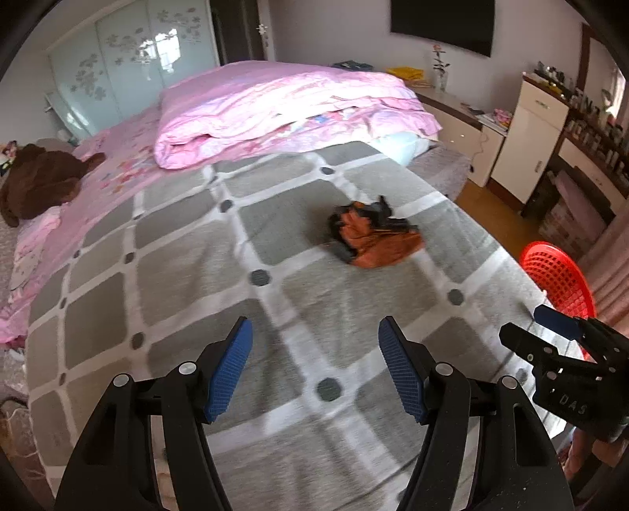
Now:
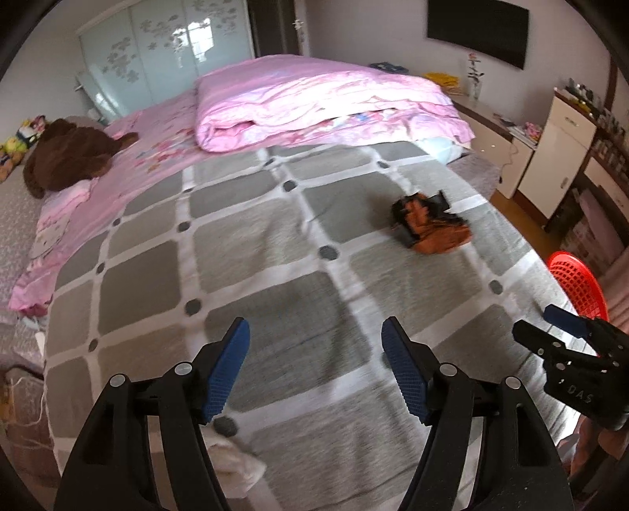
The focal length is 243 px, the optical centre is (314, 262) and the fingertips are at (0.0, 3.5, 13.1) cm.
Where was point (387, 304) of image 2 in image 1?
[321, 330]
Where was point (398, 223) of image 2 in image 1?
[333, 238]
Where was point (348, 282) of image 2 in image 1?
[279, 308]
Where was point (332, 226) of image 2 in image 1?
[266, 247]
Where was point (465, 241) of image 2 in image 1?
[416, 249]
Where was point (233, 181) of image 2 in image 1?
[177, 203]
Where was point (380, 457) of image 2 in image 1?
[322, 489]
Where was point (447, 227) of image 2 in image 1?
[393, 236]
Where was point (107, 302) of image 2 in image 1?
[70, 337]
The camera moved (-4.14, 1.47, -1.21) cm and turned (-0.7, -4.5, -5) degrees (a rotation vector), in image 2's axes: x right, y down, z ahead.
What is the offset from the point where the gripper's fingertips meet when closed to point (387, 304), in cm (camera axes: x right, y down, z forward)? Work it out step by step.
In image 1: (321, 330)
Lens distortion: small
Corrected for the turn = (321, 330) rotated by (0.7, 4.5, 5) degrees = (334, 328)
Disparity in x = 334 - 387 = -53 px
Pixels from centre = 334 - 314 = 20 px
Depth = (focal length * move right - pixels from centre * move ahead) / disparity = (243 * (-4.14) - 20 * (-1.21)) / (-53) = (-1006.02 - (-24.2)) / (-53) = -981.82 / (-53) = 18.5 cm
Right of the camera ~ 5.8 cm
Down from the camera ~ 3.4 cm
From the fingertips = (right, down, depth) - fingertips = (5.8, 3.4, 18.5) - (0.0, 3.5, 13.1) = (5.8, -0.1, 5.4) cm
Would closing now pinch that exact spot? no
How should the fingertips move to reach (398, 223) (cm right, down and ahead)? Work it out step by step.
In image 1: (333, 238)
Lens distortion: too large to triangulate
Depth ~ 20.2 cm
Right of the camera ~ 7.4 cm
Down from the camera ~ -3.4 cm
From the fingertips = (right, down, depth) - fingertips = (7.4, -3.4, 20.2) - (0.0, 3.5, 13.1) = (7.4, -6.9, 7.1) cm
Would closing now pinch that exact spot? no
